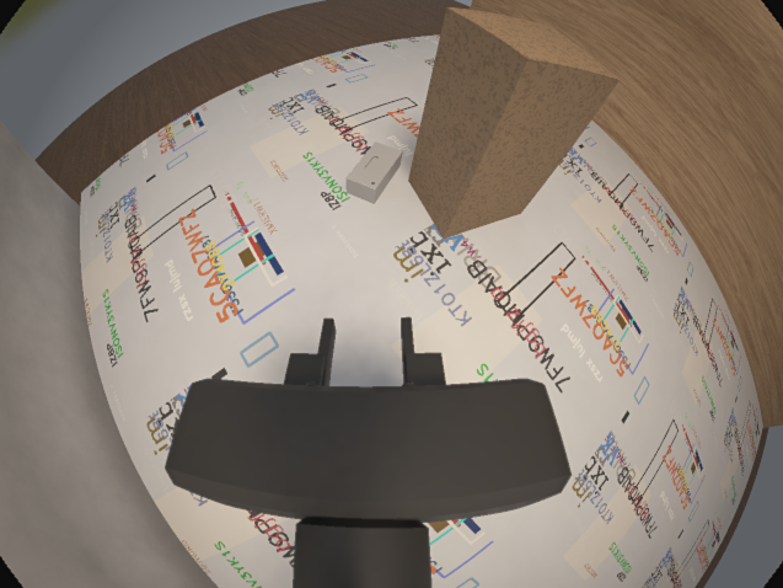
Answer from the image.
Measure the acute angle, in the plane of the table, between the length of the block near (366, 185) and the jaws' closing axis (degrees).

64 deg

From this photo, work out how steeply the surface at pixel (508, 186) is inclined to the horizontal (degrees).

90 deg

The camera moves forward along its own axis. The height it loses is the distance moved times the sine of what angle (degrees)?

70 deg

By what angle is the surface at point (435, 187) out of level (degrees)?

90 deg

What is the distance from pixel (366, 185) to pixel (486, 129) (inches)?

7 in

